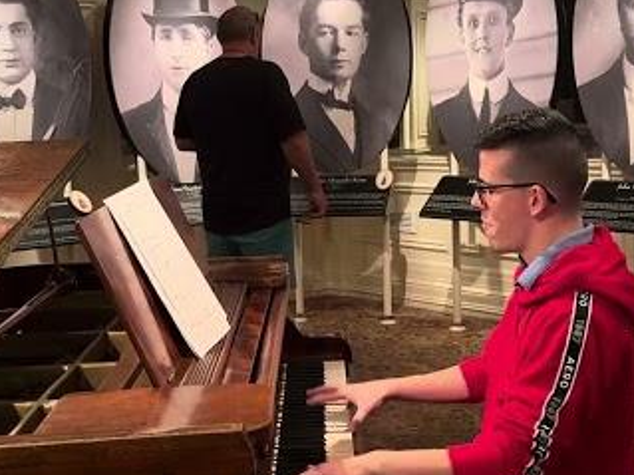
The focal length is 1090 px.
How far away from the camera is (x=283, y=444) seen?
2098 millimetres

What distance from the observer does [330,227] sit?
24.9 feet

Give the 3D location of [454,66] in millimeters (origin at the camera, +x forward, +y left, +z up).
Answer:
(6083, -762, 948)

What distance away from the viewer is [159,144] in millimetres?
6114

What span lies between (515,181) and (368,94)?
4512 mm

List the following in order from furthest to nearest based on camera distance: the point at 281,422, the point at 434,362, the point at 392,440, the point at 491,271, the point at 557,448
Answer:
1. the point at 491,271
2. the point at 434,362
3. the point at 392,440
4. the point at 281,422
5. the point at 557,448

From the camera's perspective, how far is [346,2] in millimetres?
6367

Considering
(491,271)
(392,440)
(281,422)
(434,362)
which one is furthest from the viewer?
(491,271)

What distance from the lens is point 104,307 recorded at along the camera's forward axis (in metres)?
3.13

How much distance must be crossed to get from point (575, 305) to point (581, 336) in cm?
5

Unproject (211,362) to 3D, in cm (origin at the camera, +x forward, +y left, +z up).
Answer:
(204, 20, -23)

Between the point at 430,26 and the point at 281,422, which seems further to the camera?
the point at 430,26

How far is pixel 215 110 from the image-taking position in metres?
4.38

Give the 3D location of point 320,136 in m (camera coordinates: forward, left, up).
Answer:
(6.48, -0.02, 0.60)

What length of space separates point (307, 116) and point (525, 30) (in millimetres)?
1410

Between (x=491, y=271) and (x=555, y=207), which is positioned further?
(x=491, y=271)

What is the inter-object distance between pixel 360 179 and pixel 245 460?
5.14 metres

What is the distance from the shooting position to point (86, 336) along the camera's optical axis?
9.00 feet

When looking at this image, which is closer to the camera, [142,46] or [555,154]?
[555,154]

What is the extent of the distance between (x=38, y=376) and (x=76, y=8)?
12.3 feet

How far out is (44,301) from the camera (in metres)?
3.20

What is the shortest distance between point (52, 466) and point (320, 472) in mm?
474

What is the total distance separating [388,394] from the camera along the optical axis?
7.40 ft
